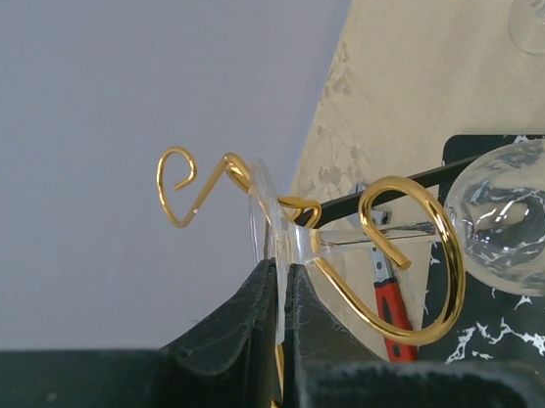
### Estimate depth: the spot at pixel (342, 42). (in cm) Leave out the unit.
57.0

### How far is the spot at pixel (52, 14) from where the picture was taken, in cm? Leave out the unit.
42.4

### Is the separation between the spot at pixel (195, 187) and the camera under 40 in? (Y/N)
Y

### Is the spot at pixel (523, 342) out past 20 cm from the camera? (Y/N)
Y

